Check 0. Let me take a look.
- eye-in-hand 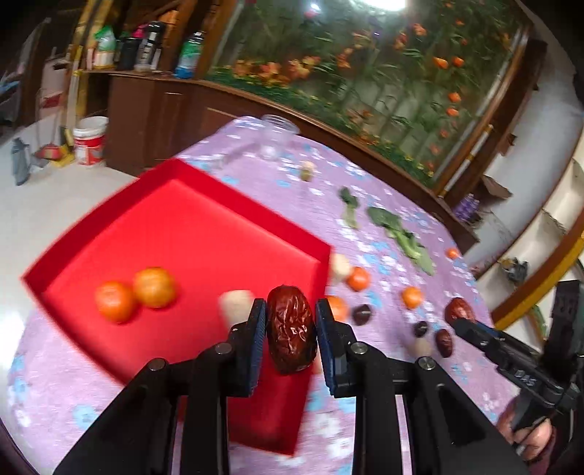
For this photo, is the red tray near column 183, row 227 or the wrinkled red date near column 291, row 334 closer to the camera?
wrinkled red date
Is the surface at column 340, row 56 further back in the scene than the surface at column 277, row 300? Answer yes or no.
yes
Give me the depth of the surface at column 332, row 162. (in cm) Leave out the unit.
64.6
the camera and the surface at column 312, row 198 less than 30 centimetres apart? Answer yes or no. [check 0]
no
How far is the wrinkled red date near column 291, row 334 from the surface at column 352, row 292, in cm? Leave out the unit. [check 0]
19.8
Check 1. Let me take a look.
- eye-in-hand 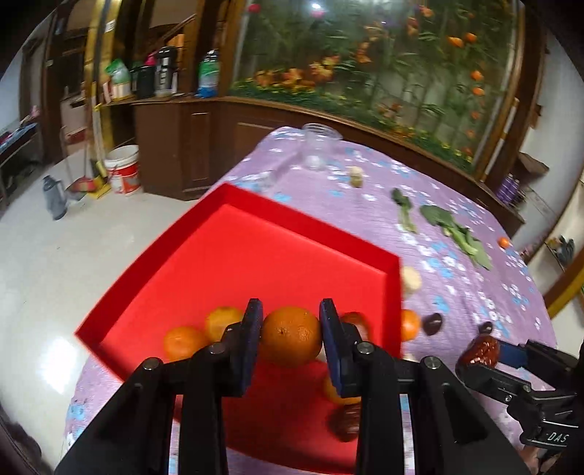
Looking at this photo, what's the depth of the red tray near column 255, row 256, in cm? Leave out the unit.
23.5
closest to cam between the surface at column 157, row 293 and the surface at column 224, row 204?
surface at column 157, row 293
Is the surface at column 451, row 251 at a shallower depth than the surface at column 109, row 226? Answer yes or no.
yes
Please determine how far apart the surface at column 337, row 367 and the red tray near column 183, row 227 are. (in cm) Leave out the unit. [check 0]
21.4
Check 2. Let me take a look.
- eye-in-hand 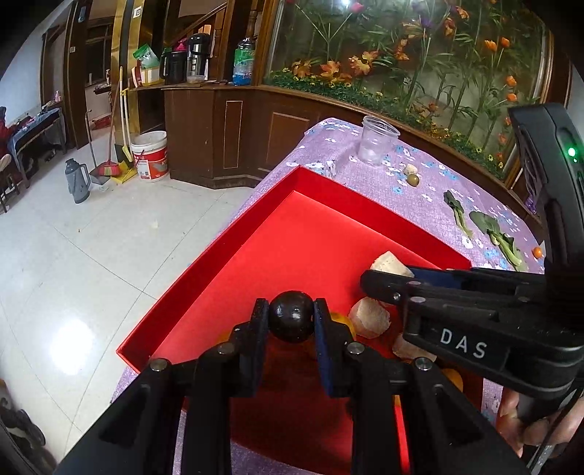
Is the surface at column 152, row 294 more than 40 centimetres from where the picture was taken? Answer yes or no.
yes
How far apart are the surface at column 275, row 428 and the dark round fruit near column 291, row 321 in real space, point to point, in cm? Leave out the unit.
7.0
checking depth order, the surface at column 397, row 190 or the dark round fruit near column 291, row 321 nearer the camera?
dark round fruit near column 291, row 321
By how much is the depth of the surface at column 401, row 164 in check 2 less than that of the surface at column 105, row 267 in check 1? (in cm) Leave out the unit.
50.3
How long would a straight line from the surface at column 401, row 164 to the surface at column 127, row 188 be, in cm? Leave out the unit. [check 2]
182.9
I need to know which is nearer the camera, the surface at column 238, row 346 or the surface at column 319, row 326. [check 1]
surface at column 238, row 346
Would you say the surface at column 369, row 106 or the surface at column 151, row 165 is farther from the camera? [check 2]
surface at column 151, row 165
